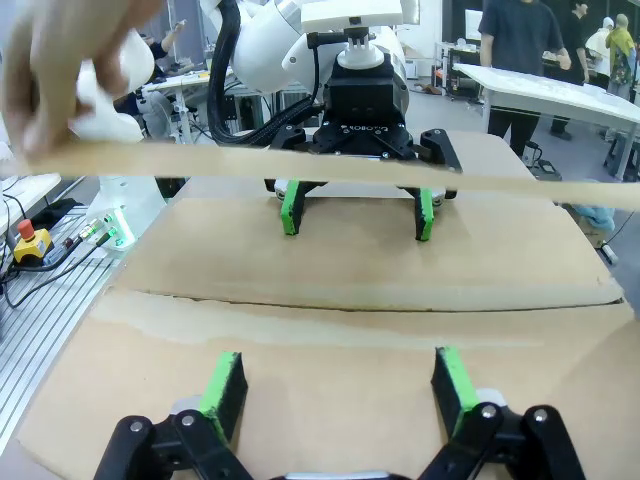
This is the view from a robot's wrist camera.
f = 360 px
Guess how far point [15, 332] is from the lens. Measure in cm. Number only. 53.0
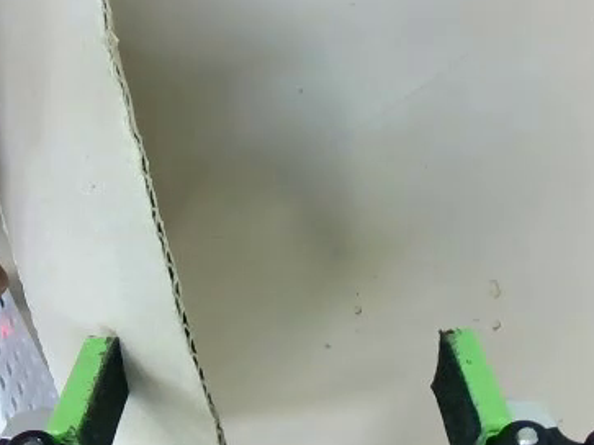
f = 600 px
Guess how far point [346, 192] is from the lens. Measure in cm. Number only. 30.1
